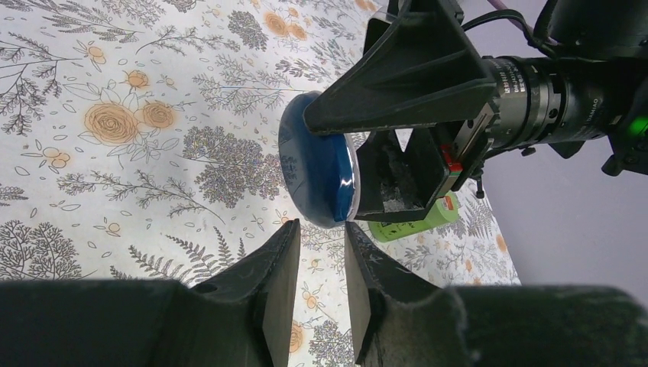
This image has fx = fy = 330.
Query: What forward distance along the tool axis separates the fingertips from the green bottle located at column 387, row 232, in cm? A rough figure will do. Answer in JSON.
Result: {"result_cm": 15}
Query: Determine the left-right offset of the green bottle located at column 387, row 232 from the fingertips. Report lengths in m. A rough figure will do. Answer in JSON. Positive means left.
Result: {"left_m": -0.08}
